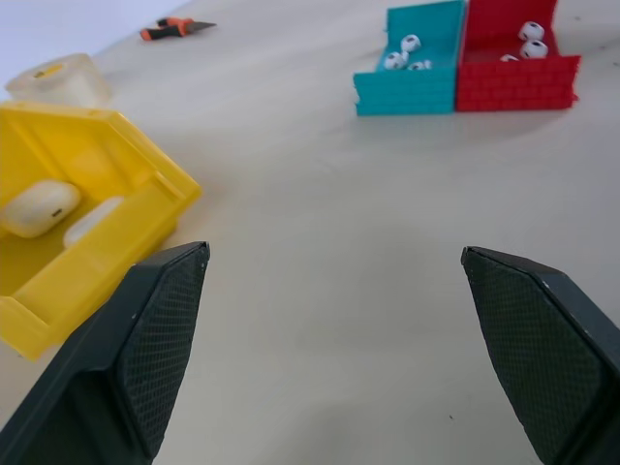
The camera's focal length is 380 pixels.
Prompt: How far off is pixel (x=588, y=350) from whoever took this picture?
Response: Approximately 6.0 cm.

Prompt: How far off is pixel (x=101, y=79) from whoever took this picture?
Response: Approximately 50.4 cm.

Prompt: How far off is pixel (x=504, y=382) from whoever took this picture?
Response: Approximately 8.0 cm.

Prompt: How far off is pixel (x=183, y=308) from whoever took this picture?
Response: Approximately 7.9 cm.

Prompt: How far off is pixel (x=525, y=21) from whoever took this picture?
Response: Approximately 33.9 cm.

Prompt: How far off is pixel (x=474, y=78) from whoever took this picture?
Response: Approximately 27.0 cm.

